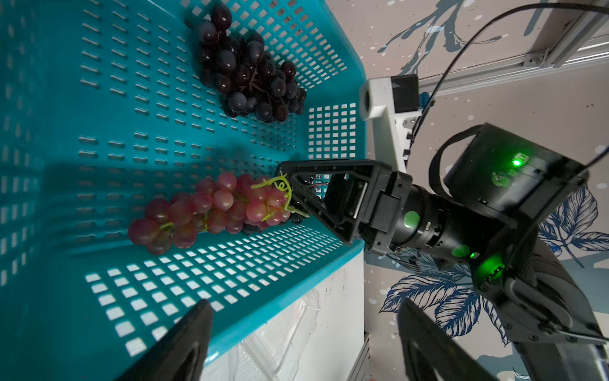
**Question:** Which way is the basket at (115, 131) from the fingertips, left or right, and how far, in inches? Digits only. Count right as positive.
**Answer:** -5.5

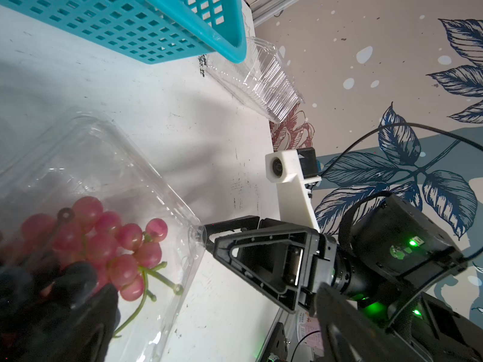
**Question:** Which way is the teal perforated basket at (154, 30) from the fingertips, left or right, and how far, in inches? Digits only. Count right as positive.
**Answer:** -1.8

